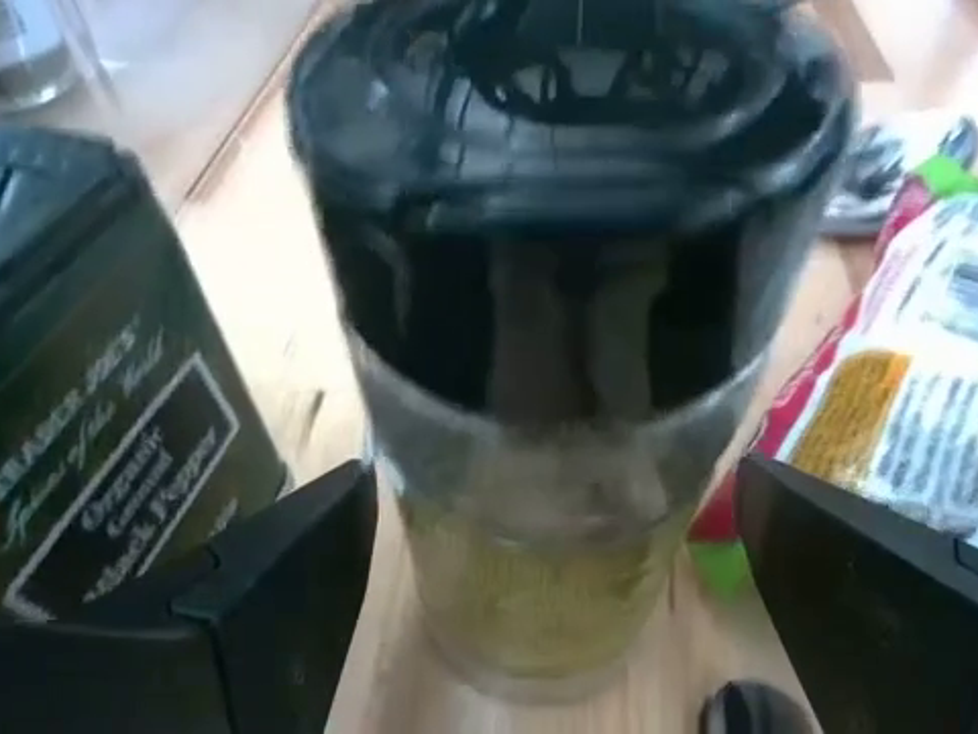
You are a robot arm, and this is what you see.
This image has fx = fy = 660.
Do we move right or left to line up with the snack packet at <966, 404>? right
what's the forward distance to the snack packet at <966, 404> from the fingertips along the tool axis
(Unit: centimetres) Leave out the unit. 0.5
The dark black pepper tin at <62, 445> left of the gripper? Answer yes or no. yes
